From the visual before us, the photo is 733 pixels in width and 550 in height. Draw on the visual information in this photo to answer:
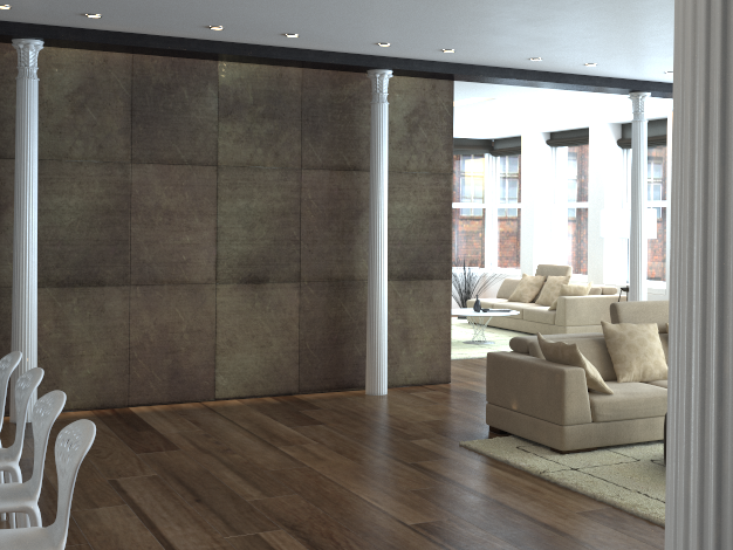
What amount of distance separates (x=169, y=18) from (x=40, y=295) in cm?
248

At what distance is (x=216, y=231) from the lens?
8957 millimetres

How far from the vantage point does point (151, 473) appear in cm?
652

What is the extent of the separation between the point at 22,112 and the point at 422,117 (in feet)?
11.7

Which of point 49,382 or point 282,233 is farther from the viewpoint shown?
point 282,233

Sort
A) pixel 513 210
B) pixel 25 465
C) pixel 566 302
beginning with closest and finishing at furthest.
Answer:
pixel 25 465 < pixel 566 302 < pixel 513 210

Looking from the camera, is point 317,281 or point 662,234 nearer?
point 317,281

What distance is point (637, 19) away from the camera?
7.12 m

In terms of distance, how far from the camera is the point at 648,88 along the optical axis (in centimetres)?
1024

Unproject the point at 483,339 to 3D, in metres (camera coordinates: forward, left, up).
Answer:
(13.41, -1.51, -0.84)

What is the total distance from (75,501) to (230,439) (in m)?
1.71

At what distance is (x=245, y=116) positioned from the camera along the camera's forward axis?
900cm

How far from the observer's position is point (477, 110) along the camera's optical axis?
13370mm

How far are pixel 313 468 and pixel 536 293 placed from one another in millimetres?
8586

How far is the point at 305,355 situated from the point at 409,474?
306 cm

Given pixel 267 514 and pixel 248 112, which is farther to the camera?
pixel 248 112

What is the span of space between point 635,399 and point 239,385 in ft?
11.7

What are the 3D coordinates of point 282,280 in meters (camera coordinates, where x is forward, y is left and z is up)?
(9.22, 0.73, -0.04)

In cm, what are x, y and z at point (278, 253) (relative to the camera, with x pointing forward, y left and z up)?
(919, 77, 19)

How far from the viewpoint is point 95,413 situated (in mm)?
8487

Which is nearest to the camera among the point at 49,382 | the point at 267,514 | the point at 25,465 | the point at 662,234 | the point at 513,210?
the point at 267,514

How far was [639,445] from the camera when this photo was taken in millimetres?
7133

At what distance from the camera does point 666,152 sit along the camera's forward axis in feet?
46.1
